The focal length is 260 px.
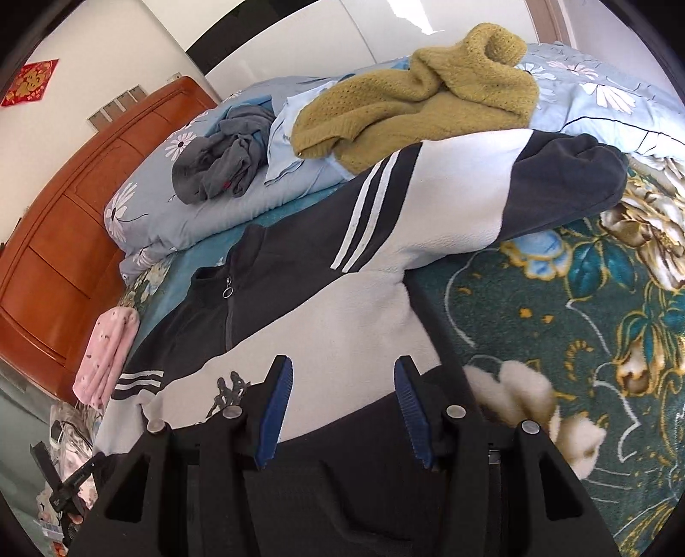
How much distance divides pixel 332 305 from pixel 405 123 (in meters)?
0.24

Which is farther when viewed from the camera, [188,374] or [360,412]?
[188,374]

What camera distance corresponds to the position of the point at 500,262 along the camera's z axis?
0.644ft

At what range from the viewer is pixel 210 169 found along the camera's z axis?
47.7 centimetres

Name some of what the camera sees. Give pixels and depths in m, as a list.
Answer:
- crumpled grey garment (223, 159): 0.462 m
- teal floral bed cover (557, 321): 0.145 m
- mustard knit sweater (420, 99): 0.296 m

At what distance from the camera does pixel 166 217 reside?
56.2 cm

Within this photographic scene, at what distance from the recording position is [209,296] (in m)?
0.36

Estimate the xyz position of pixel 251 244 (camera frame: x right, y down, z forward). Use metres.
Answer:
(-0.130, -0.072, 0.361)

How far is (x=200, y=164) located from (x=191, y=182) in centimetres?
4.8

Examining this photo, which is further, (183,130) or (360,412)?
(183,130)

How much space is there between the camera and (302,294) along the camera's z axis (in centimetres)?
27.6

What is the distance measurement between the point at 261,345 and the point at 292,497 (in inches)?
6.16

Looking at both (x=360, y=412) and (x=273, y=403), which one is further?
(x=360, y=412)

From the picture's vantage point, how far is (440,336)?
18.2 centimetres

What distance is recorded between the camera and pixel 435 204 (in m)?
0.23

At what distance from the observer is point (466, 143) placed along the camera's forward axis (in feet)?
0.72

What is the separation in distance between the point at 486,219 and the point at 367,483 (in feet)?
0.72

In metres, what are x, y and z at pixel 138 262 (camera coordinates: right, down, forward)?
(-0.684, -0.107, 0.686)
